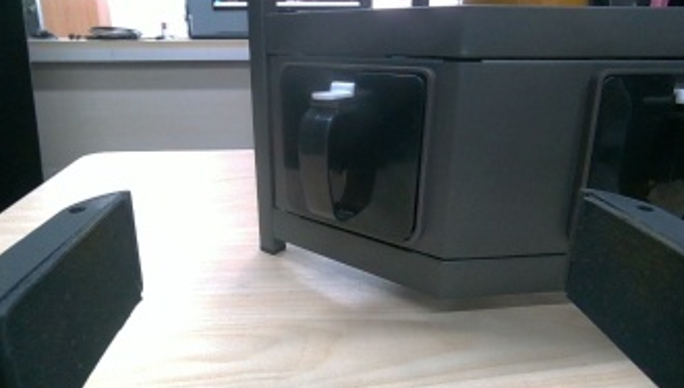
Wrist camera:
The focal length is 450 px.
| the spot at (405, 185) distance from lens | 9.3 inches |
| closest to lens, the spot at (421, 310) or the spot at (365, 368) | The spot at (365, 368) |
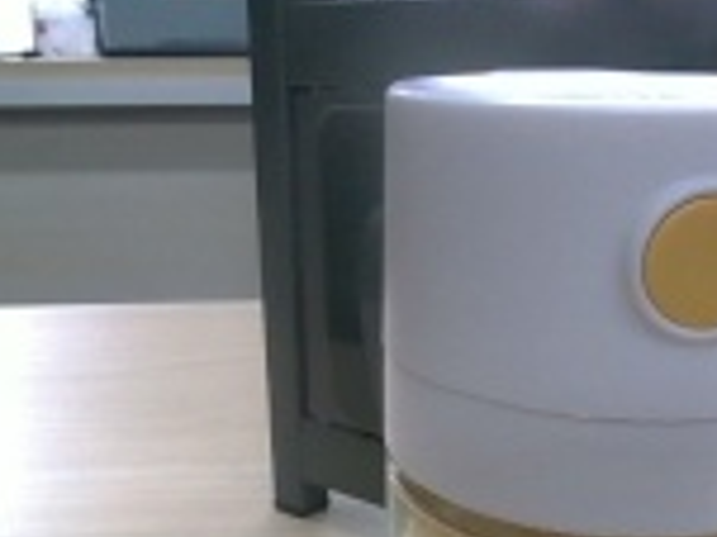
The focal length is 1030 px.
| the spot at (705, 487) distance from lens | 5.1 inches |
| closest to lens, the spot at (287, 292) or the spot at (576, 382) | The spot at (576, 382) |
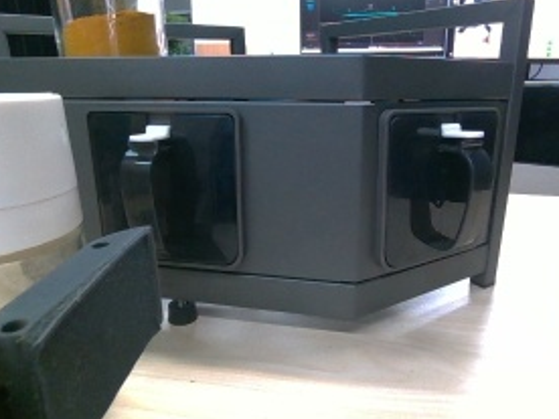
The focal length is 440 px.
| the spot at (175, 94) distance from lens | 8.2 inches |
| closest to lens, the spot at (55, 164) or the spot at (458, 43) | The spot at (55, 164) |
